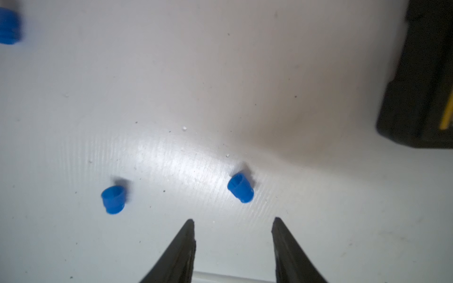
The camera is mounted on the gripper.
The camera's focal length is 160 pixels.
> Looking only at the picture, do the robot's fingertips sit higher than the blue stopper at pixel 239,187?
No.
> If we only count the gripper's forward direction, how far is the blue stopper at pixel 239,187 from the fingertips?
1.4 in.
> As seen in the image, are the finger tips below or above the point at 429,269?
Above.
